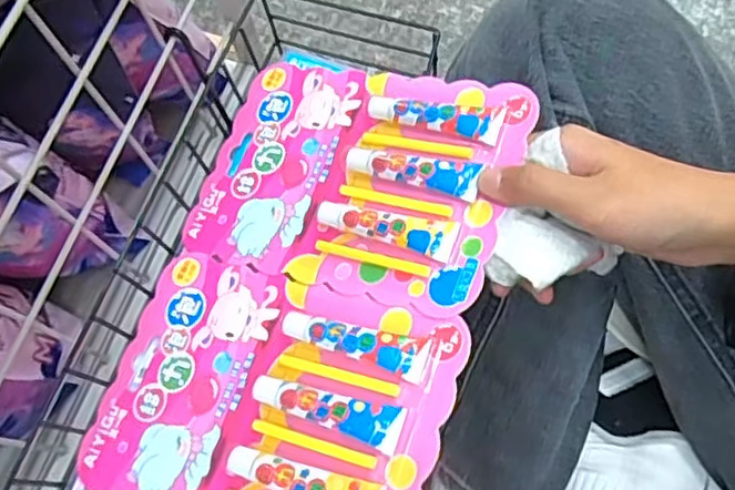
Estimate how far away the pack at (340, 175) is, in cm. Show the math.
Opposite edges: (231, 132), (503, 213)
Real size ~ 15.2 cm
Size in pixels = sqrt((503 - 231)**2 + (213 - 132)**2) = 284 px
Focal length ~ 720 px
Distance from the camera = focal length * real size / size in pixels = 720 * 15.2 / 284 = 38.5 cm
